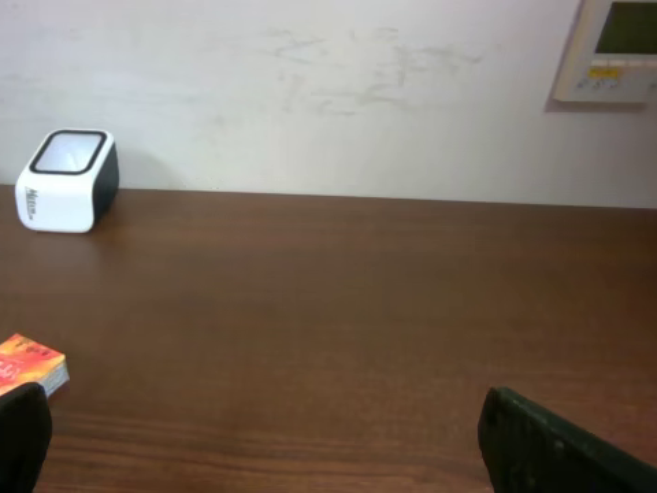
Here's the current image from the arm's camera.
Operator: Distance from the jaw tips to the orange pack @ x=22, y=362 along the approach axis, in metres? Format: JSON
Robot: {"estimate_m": 0.165}
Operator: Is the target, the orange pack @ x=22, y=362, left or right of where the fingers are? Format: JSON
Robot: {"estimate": "left"}
